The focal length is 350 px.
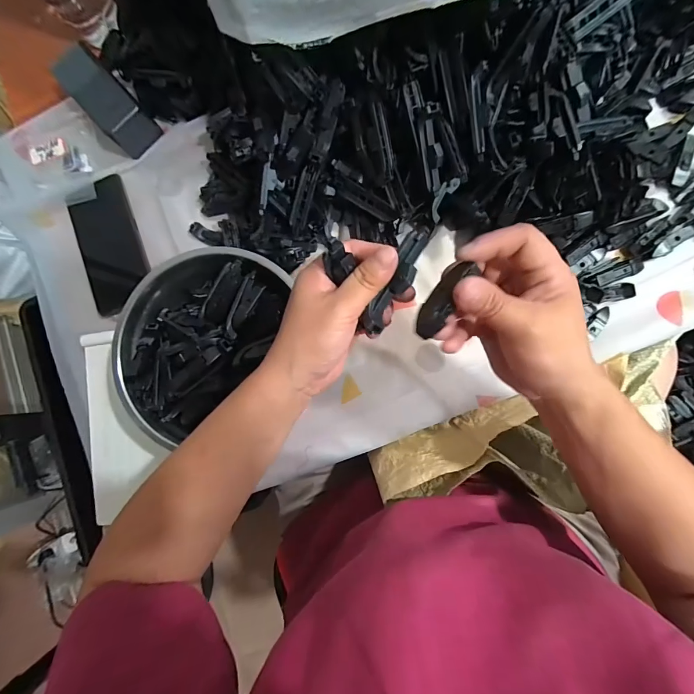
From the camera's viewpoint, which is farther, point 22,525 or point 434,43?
point 22,525

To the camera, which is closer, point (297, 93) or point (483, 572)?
point (483, 572)

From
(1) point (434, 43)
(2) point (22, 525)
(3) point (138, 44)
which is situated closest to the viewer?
(1) point (434, 43)

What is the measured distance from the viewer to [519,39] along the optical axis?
0.285m

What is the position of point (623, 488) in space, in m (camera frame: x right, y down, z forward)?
(0.189, 0.097, 0.238)

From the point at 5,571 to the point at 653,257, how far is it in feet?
5.644

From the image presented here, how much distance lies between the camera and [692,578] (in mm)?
228

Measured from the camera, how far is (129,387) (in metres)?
0.349

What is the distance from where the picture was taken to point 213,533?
0.260 meters

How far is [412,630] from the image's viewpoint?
0.603ft

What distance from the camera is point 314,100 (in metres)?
0.324

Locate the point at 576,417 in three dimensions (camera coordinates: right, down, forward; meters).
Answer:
(0.150, 0.046, 0.227)

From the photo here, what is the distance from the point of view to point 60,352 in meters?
0.434

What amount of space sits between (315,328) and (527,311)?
127mm

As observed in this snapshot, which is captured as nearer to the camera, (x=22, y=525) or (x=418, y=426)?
(x=418, y=426)

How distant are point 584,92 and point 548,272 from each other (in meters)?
0.239

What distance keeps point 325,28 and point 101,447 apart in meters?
0.473

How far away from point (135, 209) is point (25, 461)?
857 millimetres

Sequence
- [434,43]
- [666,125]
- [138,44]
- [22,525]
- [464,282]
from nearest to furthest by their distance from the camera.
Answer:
[464,282] → [434,43] → [666,125] → [138,44] → [22,525]

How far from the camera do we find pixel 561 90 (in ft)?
1.056

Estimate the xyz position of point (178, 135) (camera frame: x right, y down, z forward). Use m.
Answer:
(-0.214, -0.268, 0.439)

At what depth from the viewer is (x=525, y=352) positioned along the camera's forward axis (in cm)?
20.6

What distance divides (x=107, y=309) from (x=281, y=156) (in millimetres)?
279
